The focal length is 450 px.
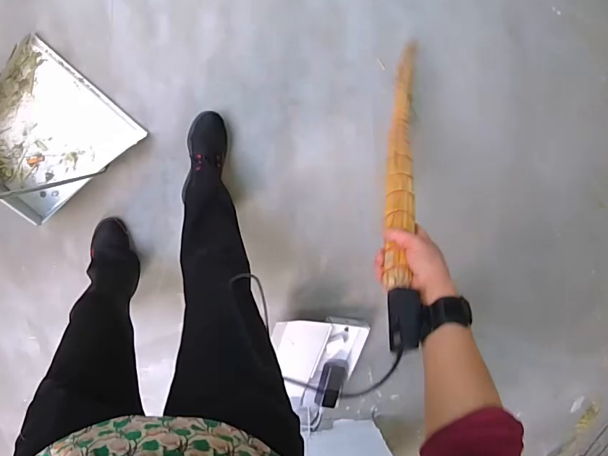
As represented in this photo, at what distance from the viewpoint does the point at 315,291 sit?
1255mm

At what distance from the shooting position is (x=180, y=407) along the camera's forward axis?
52.2 centimetres

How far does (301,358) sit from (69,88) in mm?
894

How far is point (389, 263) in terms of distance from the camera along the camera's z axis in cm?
54.2

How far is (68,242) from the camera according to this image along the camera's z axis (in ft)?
3.148

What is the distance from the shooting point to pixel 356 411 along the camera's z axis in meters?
1.416

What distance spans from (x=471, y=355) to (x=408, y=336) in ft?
0.233

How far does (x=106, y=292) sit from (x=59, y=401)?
22.2 cm

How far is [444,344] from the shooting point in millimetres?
436

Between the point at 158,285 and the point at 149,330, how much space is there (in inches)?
4.98

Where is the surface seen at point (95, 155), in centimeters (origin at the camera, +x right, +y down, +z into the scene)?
(-45.4, -16.7, 90.2)

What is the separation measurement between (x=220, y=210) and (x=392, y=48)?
64.1 centimetres

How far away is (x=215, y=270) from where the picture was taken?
66.3cm

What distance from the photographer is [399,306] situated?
0.457 metres

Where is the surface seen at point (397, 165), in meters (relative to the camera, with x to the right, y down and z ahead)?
(0.154, -0.101, 0.713)

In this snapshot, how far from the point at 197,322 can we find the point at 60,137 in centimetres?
56.4

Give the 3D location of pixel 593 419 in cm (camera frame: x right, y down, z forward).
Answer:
(190.7, 111.8, 219.6)

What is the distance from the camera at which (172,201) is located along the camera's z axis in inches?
39.75
